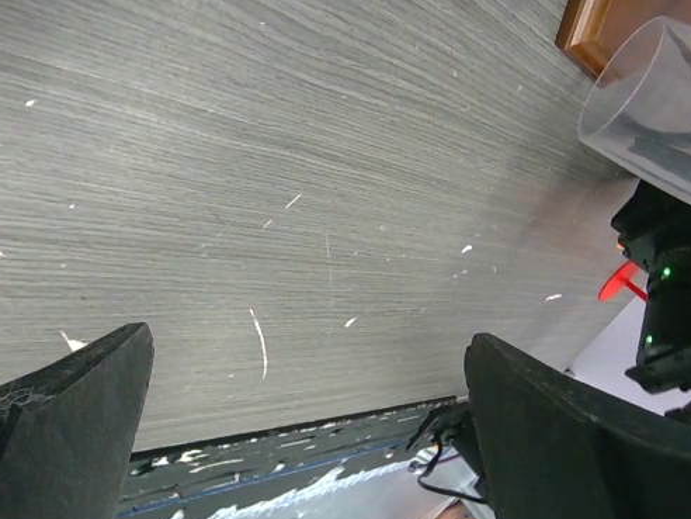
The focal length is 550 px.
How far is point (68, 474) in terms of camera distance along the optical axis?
96mm

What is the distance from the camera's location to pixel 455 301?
47.2 centimetres

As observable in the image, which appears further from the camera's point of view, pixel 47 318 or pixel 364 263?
pixel 364 263

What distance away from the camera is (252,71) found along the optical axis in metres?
0.22

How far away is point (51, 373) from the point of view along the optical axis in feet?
0.33

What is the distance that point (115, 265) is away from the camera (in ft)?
0.80

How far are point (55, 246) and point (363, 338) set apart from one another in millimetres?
250

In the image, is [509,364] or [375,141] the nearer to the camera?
[509,364]

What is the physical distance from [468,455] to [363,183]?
489 millimetres

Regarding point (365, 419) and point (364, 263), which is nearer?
point (364, 263)

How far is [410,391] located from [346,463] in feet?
0.34

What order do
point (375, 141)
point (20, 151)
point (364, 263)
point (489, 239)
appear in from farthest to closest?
1. point (489, 239)
2. point (364, 263)
3. point (375, 141)
4. point (20, 151)

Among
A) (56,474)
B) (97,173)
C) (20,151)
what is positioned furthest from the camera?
(97,173)

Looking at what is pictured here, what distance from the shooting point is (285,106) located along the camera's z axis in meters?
0.24

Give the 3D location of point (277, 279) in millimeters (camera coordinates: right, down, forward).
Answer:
(-39, 11, 316)

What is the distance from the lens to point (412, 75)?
273 millimetres

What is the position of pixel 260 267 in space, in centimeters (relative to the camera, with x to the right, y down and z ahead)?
(-4.7, 0.5, 30.0)

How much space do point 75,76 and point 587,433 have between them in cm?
18.4

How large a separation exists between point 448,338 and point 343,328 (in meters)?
0.16

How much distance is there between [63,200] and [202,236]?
0.07m

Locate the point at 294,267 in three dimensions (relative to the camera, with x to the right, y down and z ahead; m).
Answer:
(-0.030, 0.005, 0.318)

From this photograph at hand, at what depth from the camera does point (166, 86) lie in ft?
0.67

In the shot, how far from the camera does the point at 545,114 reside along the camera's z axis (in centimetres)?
36.5
